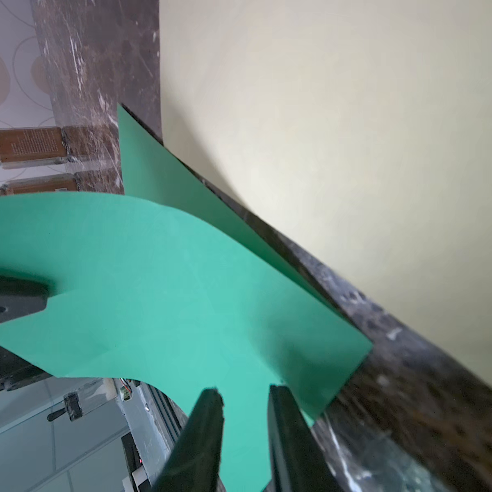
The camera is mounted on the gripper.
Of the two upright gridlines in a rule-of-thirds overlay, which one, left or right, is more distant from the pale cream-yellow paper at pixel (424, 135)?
Left.

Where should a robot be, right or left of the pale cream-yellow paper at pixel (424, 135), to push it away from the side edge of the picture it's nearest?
Right.

